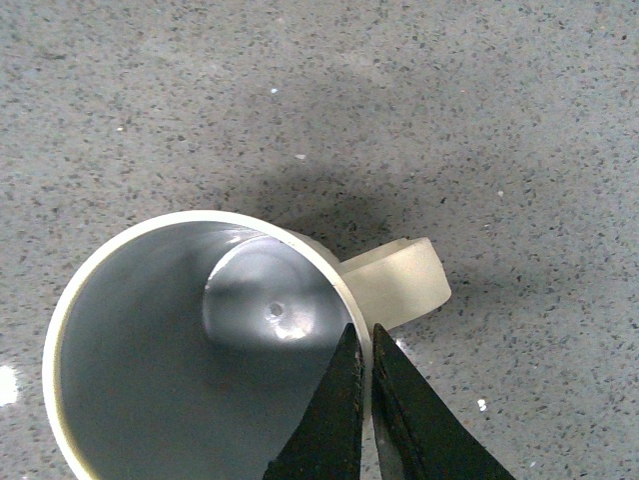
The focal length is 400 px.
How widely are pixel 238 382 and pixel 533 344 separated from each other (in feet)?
0.456

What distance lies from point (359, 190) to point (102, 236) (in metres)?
0.127

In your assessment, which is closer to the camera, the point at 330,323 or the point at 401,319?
the point at 401,319

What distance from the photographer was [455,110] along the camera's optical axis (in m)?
0.193

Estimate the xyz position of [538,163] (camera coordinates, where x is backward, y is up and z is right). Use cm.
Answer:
(-19.2, 4.0, 10.6)

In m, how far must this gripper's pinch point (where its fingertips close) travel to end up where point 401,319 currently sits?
0.020

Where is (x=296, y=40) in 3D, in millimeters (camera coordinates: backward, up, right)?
(-195, 101, -12)

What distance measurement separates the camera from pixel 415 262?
113 mm

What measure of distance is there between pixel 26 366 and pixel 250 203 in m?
0.133

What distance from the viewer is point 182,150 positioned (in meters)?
0.193

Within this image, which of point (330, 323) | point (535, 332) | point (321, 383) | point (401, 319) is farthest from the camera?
point (535, 332)

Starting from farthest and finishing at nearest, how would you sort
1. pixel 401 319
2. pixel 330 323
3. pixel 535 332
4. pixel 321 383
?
pixel 535 332, pixel 330 323, pixel 401 319, pixel 321 383

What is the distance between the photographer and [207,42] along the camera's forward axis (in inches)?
7.68

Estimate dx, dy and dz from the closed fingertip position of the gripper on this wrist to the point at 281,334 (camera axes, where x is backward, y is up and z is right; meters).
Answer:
(-0.070, -0.016, -0.025)

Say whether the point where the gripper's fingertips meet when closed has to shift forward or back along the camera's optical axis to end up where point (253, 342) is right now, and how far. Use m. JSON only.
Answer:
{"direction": "forward", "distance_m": 0.069}

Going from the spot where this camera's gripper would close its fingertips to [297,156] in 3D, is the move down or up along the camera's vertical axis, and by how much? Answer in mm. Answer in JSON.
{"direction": "up", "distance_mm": 65}

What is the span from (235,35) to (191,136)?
2.15 inches

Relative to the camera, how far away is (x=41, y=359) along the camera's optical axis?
0.623 ft

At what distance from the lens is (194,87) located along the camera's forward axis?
0.194 m

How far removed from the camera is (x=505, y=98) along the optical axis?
0.634 feet

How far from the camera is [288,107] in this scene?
0.194 metres

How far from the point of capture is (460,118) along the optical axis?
193mm

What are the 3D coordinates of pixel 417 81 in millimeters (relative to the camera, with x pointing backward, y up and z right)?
(-194, 80, 48)

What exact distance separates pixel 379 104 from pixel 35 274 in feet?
0.612

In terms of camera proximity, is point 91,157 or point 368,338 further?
point 91,157

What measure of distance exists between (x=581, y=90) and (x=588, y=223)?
6.5 cm
